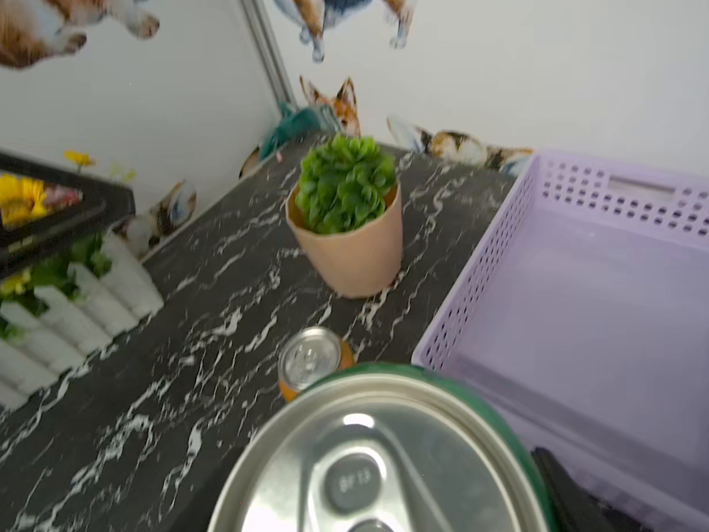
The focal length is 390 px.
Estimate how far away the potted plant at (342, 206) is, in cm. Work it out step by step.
Real size: about 18.9 cm
Opposite edges: (340, 136), (346, 297)
Size in pixels = sqrt((346 - 340)^2 + (297 - 136)^2) = 161 px
Distance from the camera = focal length * real size / size in pixels = 390 * 18.9 / 161 = 45.8 cm
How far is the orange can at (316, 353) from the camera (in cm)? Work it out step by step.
Real size: about 5.9 cm
Opposite edges: (279, 375), (342, 339)
Size in pixels = sqrt((342 - 279)^2 + (375 - 339)^2) = 73 px
Distance from the camera = focal length * real size / size in pixels = 390 * 5.9 / 73 = 31.5 cm
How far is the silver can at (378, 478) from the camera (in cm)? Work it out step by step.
Real size: about 5.7 cm
Opposite edges: (228, 478), (528, 478)
Size in pixels = 528 - 228 = 300 px
Distance from the camera = focal length * real size / size in pixels = 390 * 5.7 / 300 = 7.4 cm
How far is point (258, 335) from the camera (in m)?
0.50
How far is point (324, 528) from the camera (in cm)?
7.1
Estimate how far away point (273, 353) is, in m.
0.48
